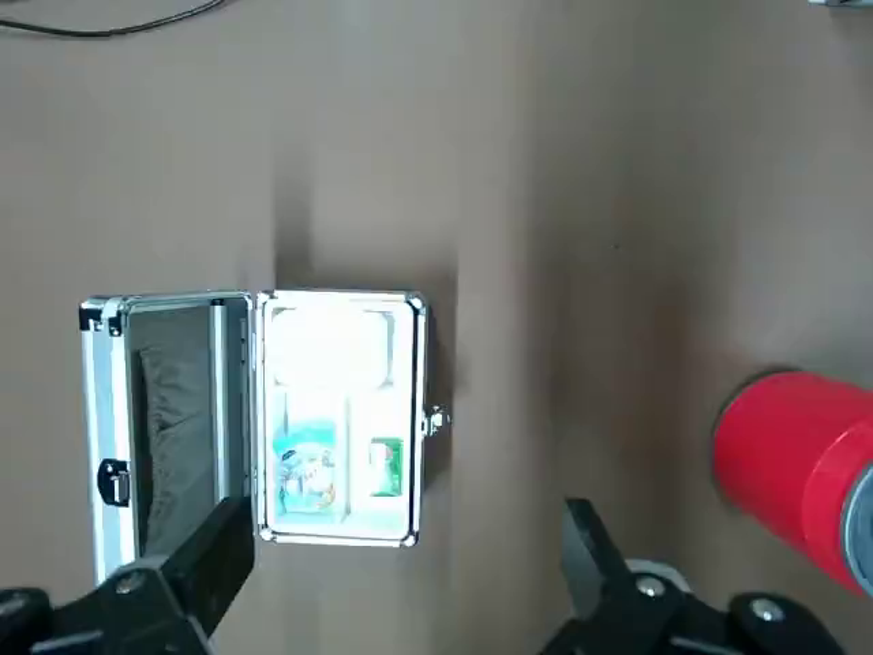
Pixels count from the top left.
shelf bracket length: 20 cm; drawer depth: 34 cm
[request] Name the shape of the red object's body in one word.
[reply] Cylindrical
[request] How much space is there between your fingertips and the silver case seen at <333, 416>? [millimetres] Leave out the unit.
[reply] 399
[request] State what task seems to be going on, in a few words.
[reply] Possibly packing or unpacking a case
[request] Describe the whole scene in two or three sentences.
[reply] An open silver-edged case with a gray-lined lid and a brightly lit, white compartmented interior sits on a plain brownish surface. A red object with a rounded body lies at the right, and part of a dark cable shows at the top left. Two black gripper fingers reach in from the bottom edge.
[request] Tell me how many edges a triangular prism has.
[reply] Nine edges
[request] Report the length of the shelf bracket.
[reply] The shelf bracket is 20 cm long.
